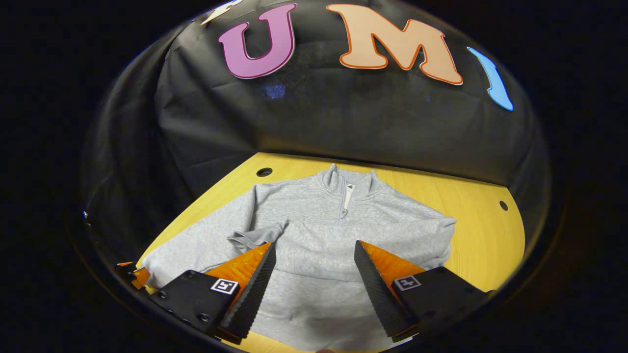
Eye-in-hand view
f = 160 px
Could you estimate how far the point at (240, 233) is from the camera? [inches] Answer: 9.0
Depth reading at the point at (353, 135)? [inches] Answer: 17.3
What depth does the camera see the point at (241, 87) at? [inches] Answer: 15.1
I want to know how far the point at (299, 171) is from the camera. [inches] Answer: 19.5
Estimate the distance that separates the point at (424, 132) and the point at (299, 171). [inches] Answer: 16.1
